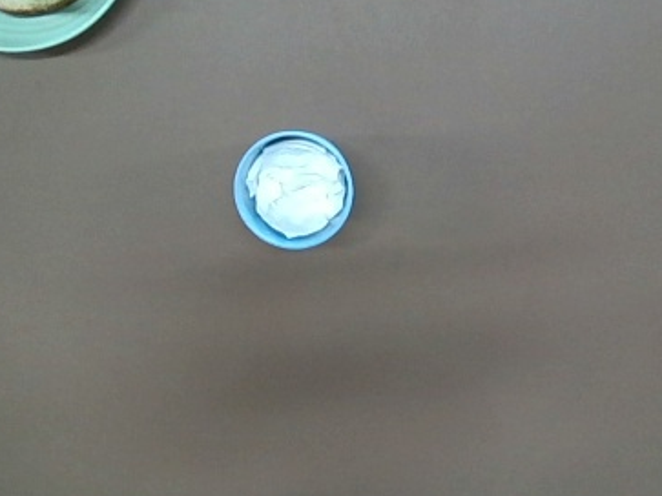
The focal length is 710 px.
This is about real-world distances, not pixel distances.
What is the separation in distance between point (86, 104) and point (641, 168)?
446 millimetres

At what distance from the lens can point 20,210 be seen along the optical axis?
59.3 cm

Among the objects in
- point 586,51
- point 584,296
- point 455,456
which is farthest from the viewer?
point 455,456

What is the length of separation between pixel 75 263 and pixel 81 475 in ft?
0.639

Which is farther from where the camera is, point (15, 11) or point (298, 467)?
point (298, 467)

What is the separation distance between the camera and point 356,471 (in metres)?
0.630

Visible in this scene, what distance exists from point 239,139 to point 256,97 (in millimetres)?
36

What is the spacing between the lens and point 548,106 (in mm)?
554

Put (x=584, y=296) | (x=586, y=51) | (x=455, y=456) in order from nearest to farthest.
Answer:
(x=586, y=51) < (x=584, y=296) < (x=455, y=456)

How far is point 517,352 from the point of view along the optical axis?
0.599 meters

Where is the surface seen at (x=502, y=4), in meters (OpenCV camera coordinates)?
(0.132, -0.188, 0.539)

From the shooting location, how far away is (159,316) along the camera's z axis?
0.607 meters

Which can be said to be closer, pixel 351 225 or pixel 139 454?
pixel 351 225

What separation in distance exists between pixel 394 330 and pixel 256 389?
0.131 meters

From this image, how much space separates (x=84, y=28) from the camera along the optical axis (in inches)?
20.98

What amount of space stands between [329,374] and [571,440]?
0.741 feet

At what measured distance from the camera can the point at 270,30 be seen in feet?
1.813

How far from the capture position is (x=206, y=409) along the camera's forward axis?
62.4 cm

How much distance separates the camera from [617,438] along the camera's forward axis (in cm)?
61.2

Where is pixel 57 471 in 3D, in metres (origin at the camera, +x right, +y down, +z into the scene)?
(-0.242, 0.199, 0.643)

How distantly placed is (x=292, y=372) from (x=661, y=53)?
399 millimetres

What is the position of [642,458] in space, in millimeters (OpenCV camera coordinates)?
(283, 192, 615)

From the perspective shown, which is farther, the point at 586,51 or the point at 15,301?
the point at 15,301
